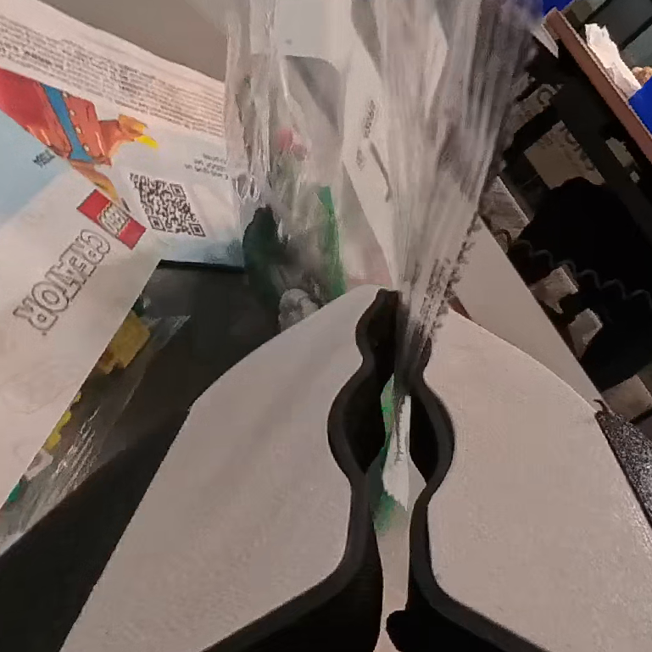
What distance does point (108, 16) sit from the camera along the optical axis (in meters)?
0.342

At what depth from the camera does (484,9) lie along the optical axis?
7.3 cm

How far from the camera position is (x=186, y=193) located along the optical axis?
0.976 ft

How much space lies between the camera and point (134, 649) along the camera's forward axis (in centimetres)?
6.6

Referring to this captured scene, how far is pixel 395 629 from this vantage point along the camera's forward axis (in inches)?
8.97

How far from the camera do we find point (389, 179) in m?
0.108
